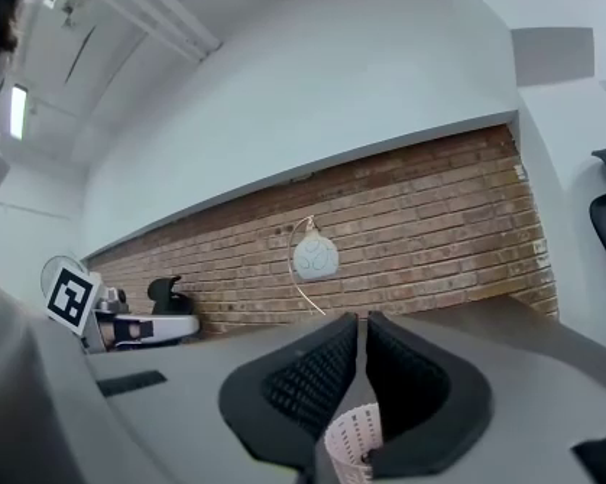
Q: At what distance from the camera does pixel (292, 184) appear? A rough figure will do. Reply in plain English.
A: Approximately 1.10 meters.
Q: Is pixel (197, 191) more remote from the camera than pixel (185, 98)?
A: Nope.
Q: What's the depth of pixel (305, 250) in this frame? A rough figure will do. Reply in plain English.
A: About 0.63 meters from the camera.
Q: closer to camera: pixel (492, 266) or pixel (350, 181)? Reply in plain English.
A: I'd say pixel (492, 266).
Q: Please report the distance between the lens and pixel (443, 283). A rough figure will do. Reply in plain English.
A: I'd estimate 0.72 meters.
